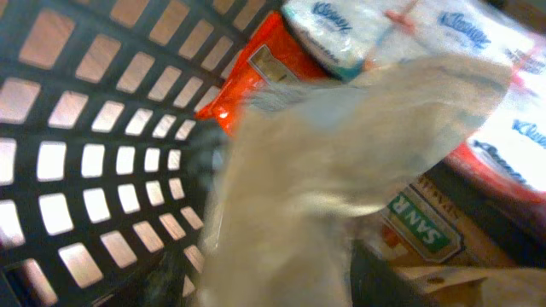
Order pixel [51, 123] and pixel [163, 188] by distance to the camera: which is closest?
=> pixel [51, 123]
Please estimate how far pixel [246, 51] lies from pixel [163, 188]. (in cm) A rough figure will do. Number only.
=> 12
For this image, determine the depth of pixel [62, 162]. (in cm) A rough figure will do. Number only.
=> 16
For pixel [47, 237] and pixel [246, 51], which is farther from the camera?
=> pixel [246, 51]
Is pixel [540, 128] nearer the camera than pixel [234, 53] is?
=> yes
